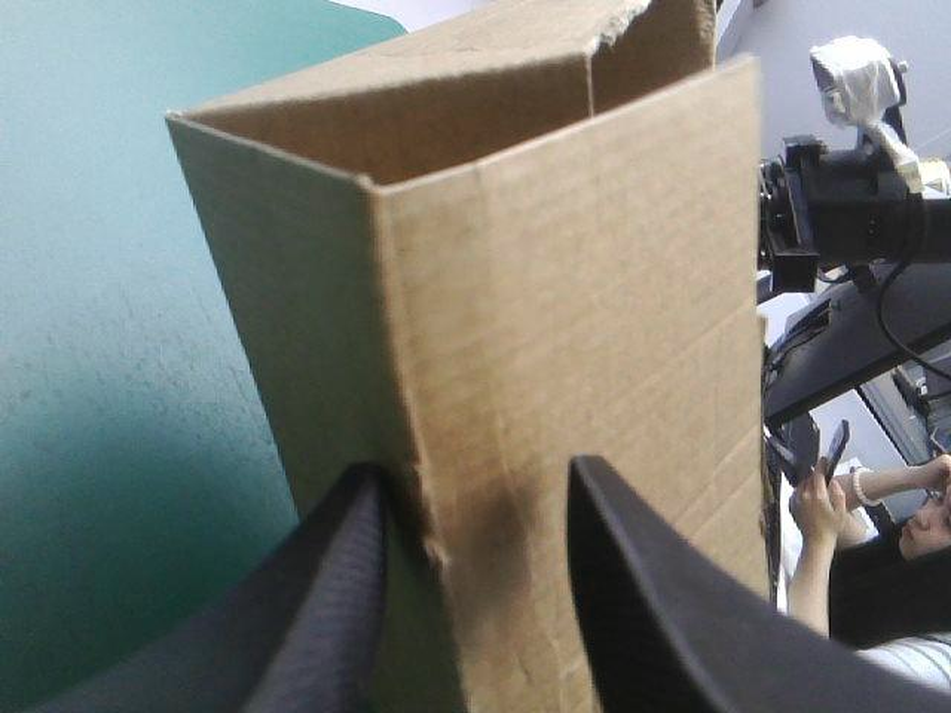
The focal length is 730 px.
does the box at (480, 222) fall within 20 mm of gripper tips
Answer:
nope
